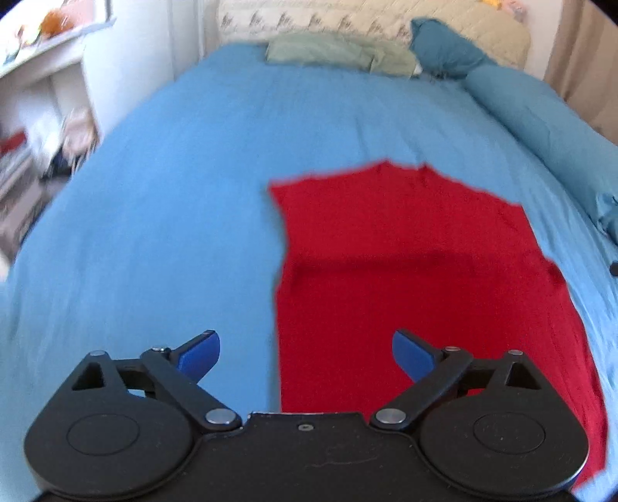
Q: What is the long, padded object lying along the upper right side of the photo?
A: It is a long blue pillow or bolster.
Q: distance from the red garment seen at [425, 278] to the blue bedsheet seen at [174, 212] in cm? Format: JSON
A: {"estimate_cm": 33.1}
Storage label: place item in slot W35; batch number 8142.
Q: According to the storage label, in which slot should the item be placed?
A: Slot W35
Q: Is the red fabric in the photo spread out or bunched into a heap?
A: The red fabric is spread out flat.
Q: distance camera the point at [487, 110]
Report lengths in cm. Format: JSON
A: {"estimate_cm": 82.4}
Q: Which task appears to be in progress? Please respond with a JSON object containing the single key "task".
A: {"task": "folding or arranging a garment on a bed"}
